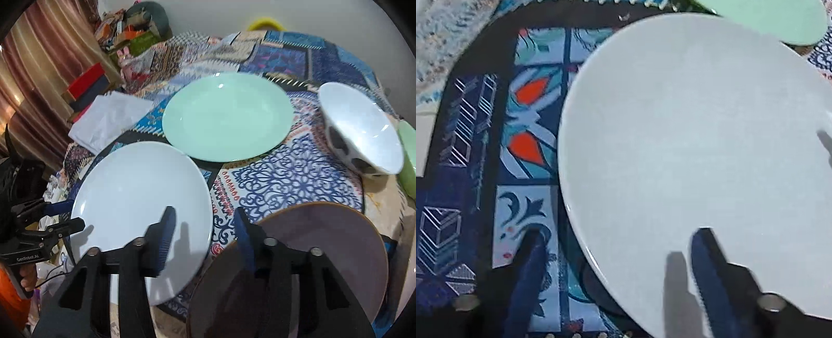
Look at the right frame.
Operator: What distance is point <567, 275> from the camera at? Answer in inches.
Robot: Roughly 5.2 in.
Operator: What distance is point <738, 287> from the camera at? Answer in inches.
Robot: Roughly 3.3 in.
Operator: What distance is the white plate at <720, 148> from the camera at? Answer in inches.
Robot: Roughly 6.6 in.
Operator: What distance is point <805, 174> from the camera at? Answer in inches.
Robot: Roughly 6.7 in.
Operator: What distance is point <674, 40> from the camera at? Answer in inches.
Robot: Roughly 7.0 in.
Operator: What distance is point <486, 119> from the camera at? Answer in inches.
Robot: Roughly 6.2 in.
